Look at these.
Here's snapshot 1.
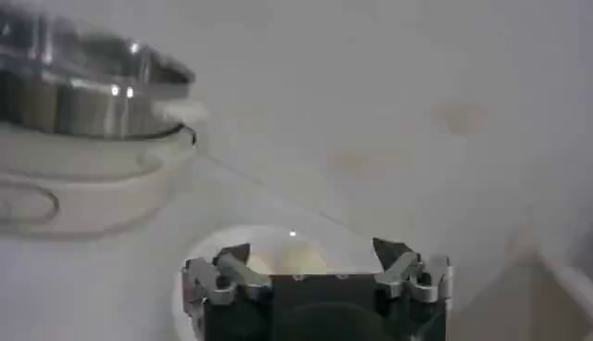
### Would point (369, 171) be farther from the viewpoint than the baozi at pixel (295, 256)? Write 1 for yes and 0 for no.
1

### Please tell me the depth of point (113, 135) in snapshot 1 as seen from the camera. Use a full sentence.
The estimated depth of point (113, 135) in snapshot 1 from the camera is 361 millimetres.

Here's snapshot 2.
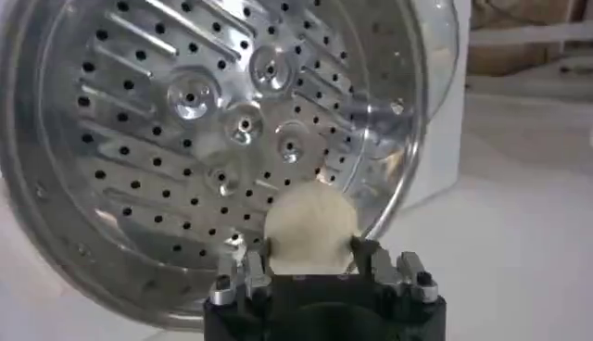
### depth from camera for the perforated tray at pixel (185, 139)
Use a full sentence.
From the lens, the perforated tray at pixel (185, 139) is about 241 millimetres away.

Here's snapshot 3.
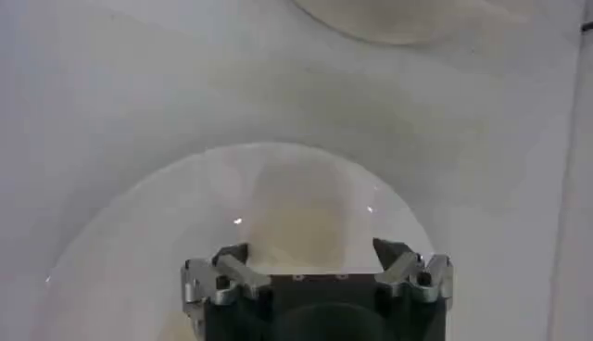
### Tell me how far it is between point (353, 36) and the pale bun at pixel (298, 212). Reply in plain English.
Straight-line distance, point (353, 36) to the pale bun at pixel (298, 212): 162 millimetres.

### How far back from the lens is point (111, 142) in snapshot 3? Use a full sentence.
The photo places point (111, 142) in snapshot 3 at a depth of 211 millimetres.

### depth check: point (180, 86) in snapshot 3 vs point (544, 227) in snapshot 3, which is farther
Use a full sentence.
Measured from the camera, the farther of point (180, 86) in snapshot 3 and point (544, 227) in snapshot 3 is point (544, 227) in snapshot 3.

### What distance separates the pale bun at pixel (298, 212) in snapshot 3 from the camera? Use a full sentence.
The pale bun at pixel (298, 212) in snapshot 3 appears at a camera distance of 236 millimetres.

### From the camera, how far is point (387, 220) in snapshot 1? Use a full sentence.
Judging by eye, point (387, 220) in snapshot 1 is 699 millimetres from the camera.

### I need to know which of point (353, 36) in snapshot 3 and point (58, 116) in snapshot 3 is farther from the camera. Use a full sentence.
Comparing point (353, 36) in snapshot 3 with point (58, 116) in snapshot 3, the object at greater depth is point (353, 36) in snapshot 3.

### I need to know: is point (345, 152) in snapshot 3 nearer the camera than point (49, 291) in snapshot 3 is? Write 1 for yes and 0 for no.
0

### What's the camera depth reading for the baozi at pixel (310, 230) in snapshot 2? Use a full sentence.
The depth of the baozi at pixel (310, 230) in snapshot 2 is 200 millimetres.

